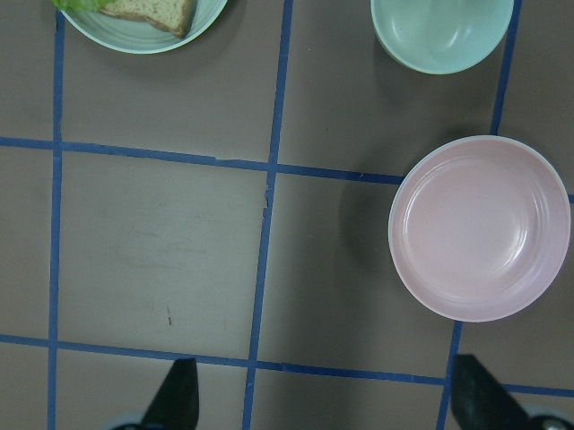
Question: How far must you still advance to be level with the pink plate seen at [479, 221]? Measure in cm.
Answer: approximately 32.3 centimetres

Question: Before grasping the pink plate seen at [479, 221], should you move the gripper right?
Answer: yes

